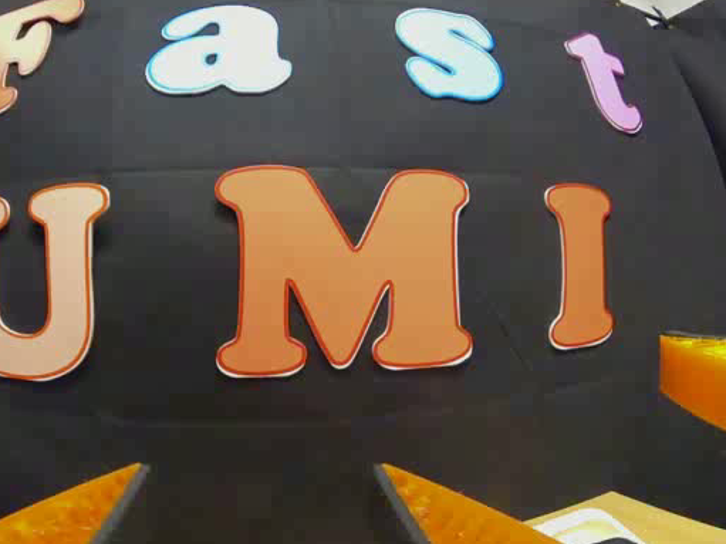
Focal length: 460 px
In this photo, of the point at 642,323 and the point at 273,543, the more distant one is the point at 642,323.
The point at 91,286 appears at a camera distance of fifty-five centimetres.
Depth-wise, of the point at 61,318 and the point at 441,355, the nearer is the point at 61,318.
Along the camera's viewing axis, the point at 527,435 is seventy-one centimetres out.
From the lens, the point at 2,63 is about fifty-two centimetres away.
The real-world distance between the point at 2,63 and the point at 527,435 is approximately one hundred eighteen centimetres.
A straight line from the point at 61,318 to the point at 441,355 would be fifty-six centimetres long.
